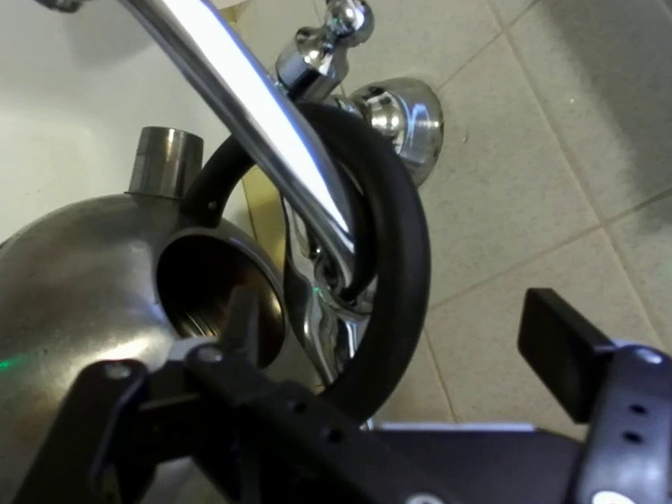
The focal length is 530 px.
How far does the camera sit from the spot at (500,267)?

approx. 10.5 inches

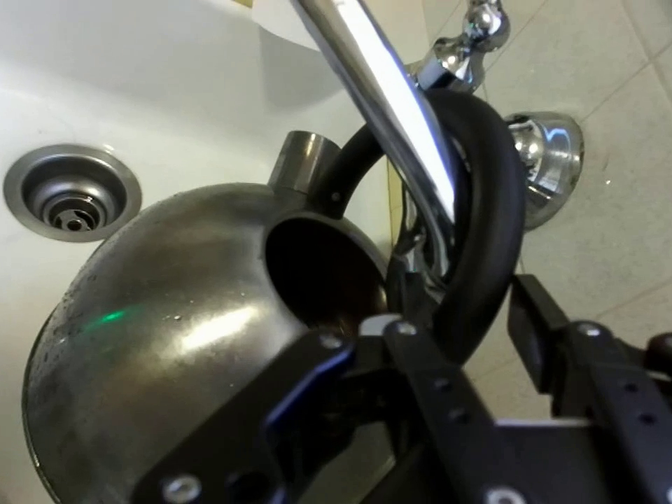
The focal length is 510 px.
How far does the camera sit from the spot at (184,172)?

approx. 21.9 inches

